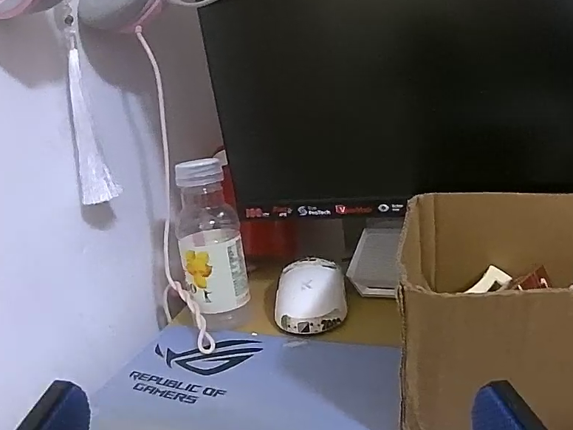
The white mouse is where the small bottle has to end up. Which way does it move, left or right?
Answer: Right.
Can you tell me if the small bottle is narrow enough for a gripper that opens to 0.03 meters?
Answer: No.
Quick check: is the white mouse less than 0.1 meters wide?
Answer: Yes.
